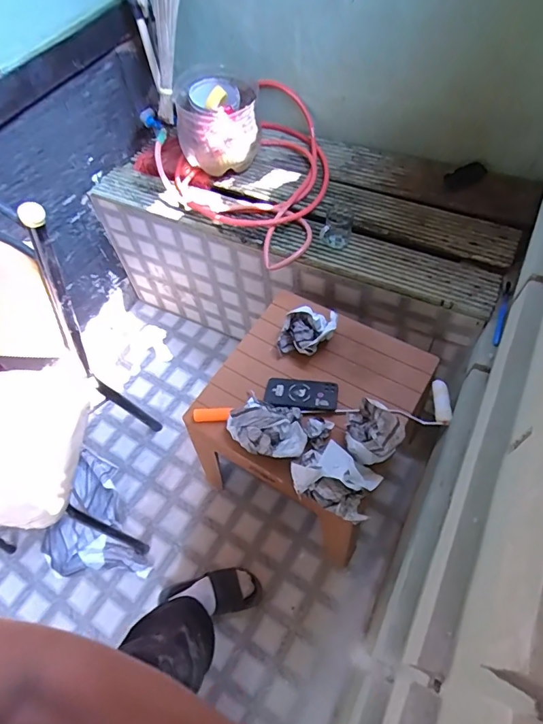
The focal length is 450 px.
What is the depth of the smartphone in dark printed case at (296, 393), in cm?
107.1
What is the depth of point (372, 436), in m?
0.894
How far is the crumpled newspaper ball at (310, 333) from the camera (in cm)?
112.7
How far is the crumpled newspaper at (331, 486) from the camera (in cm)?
91.8
